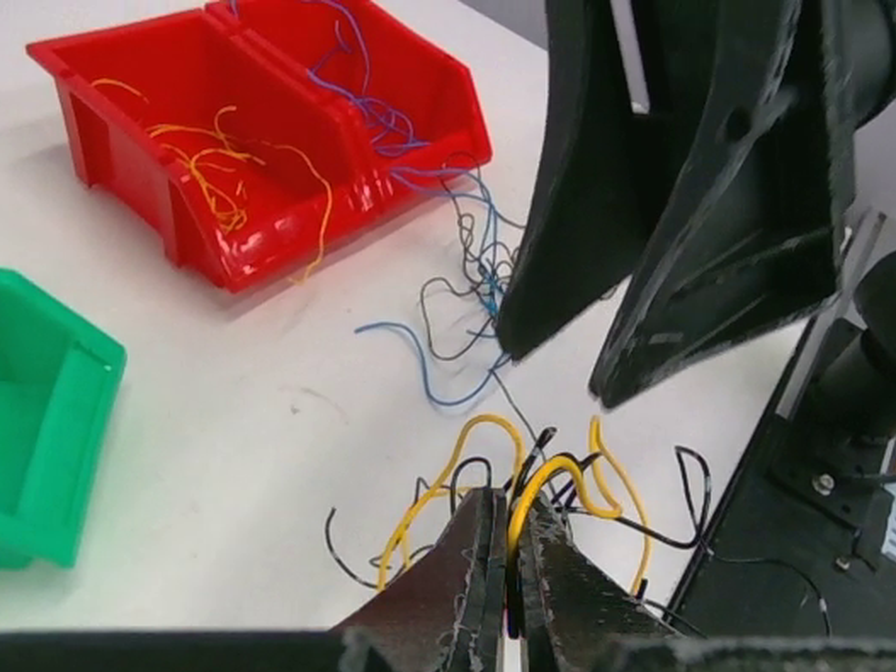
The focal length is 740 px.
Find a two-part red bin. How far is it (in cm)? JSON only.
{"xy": [228, 101], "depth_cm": 50.5}
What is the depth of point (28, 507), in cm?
30.3
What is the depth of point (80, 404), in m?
0.344
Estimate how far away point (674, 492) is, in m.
0.459
